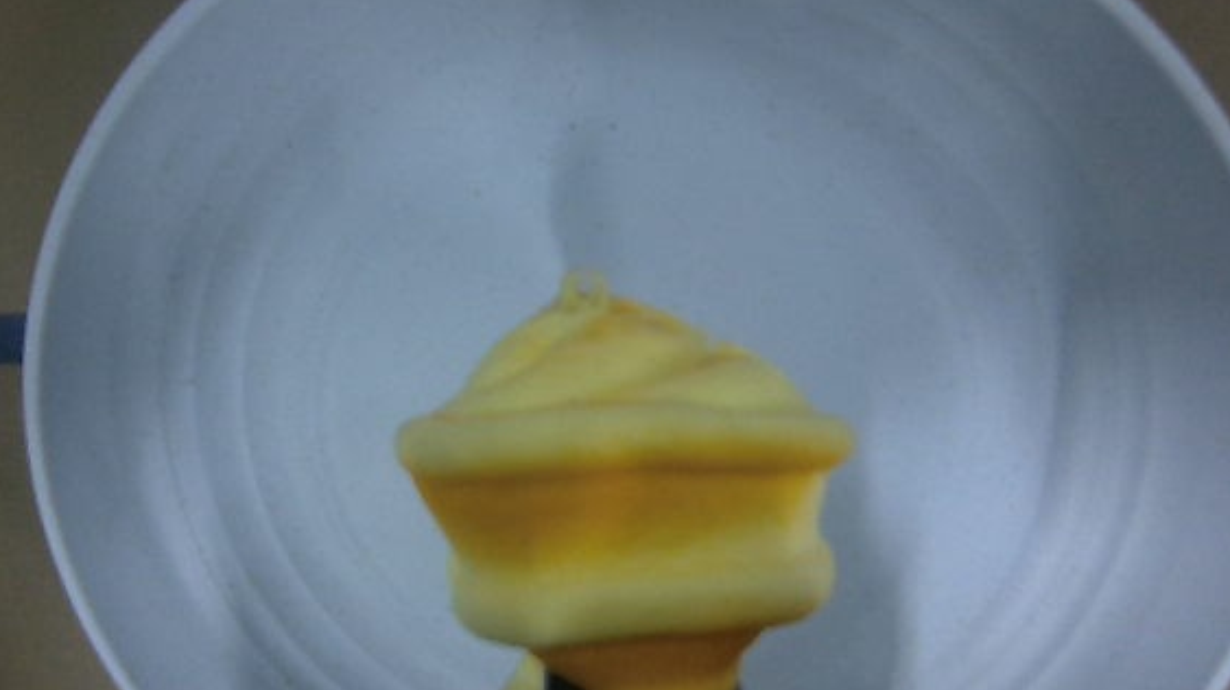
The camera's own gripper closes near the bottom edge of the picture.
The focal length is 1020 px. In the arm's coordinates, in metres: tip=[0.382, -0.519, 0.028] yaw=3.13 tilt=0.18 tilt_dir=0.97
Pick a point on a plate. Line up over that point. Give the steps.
Plate: pixel (752, 70)
Spot straight below the gripper: (635, 565)
Gap right in the picture: about 0.019 m
Gap up in the picture: about 0.091 m
Picture right, in the arm's axes = (cos(yaw), sin(yaw)) = (cos(3.13), sin(3.13)) = (-1.000, 0.012)
Picture up, in the arm's axes = (-sin(yaw), cos(yaw)) = (-0.012, -1.000)
Move = gap right * picture right + gap up * picture up = 0.019 * (-1.000, 0.012) + 0.091 * (-0.012, -1.000) = (-0.020, -0.091) m
Goal = tip + move = (0.382, -0.519) + (-0.020, -0.091) = (0.362, -0.610) m
Length of the move = sqrt((-0.020)^2 + (-0.091)^2) = 0.093 m
Lined up to begin with (within 0.02 m)? 0.093 >= 0.02, so no
